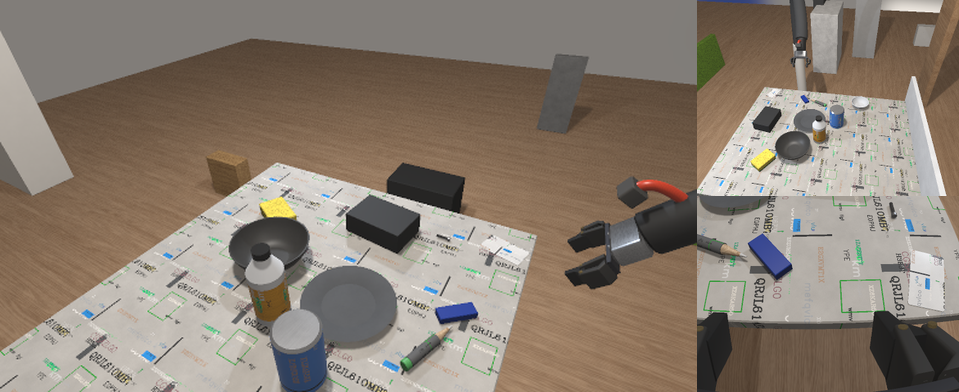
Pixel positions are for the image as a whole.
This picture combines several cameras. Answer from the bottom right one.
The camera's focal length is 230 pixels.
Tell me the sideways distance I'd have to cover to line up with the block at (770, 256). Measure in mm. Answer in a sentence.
In the left-right direction, the block at (770, 256) is displaced from the claw by 39 mm to the left.
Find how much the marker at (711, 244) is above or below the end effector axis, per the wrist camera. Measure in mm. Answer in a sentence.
The gripper-frame vertical offset from the gripper line to the marker at (711, 244) comes out to 22 mm up.
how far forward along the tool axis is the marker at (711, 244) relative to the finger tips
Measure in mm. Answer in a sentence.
Ignoring sideways offset, the marker at (711, 244) is ahead of the fingertips along the gripper's pointing direction by 208 mm.
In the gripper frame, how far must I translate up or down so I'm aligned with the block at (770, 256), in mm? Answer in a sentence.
From the hand camera's perspective, the block at (770, 256) is offset from the gripper centerline by 7 mm up.
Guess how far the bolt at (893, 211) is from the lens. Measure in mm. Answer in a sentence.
The camera sees the bolt at (893, 211) at a depth of 336 mm.
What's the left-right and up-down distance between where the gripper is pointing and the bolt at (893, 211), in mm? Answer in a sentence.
Aligning the claw with the bolt at (893, 211) in the end effector's frame takes 146 mm to the right and 72 mm up.
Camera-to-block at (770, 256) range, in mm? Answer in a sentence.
Looking through the camera, the block at (770, 256) is about 299 mm away.
